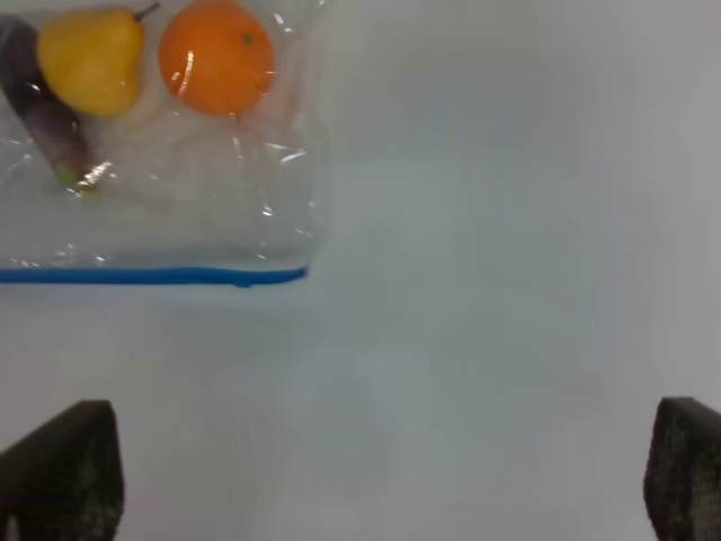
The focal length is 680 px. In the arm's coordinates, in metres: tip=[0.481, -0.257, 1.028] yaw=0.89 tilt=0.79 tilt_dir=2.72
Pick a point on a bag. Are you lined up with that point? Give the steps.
Bag: pixel (163, 154)
Going straight down, the gripper lands at: (477, 505)
Offset right in the picture ≈ -0.207 m
Offset up in the picture ≈ 0.241 m
Picture right, in the arm's axes = (cos(yaw), sin(yaw)) = (cos(0.89), sin(0.89)) = (0.629, 0.777)
Picture up, in the arm's axes = (-sin(yaw), cos(yaw)) = (-0.777, 0.629)
Move = offset right × picture right + offset up × picture up = -0.207 × (0.629, 0.777) + 0.241 × (-0.777, 0.629) = (-0.317, -0.009) m
Target = tip + move = (0.481, -0.257) + (-0.317, -0.009) = (0.164, -0.266) m
Distance to move = √((-0.317)² + (-0.009)²) = 0.317 m
Lined up (within 0.02 m)? 0.317 ≥ 0.02, so no
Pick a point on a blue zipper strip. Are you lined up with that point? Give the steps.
Blue zipper strip: pixel (174, 275)
Going straight down, the gripper lands at: (477, 505)
Offset right in the picture ≈ -0.192 m
Offset up in the picture ≈ 0.148 m
Picture right, in the arm's axes = (cos(yaw), sin(yaw)) = (cos(0.89), sin(0.89)) = (0.629, 0.777)
Picture up, in the arm's axes = (-sin(yaw), cos(yaw)) = (-0.777, 0.629)
Move = offset right × picture right + offset up × picture up = -0.192 × (0.629, 0.777) + 0.148 × (-0.777, 0.629) = (-0.236, -0.056) m
Target = tip + move = (0.481, -0.257) + (-0.236, -0.056) = (0.245, -0.313) m
Distance to move = √((-0.236)² + (-0.056)²) = 0.243 m
Lined up (within 0.02 m)? 0.243 ≥ 0.02, so no
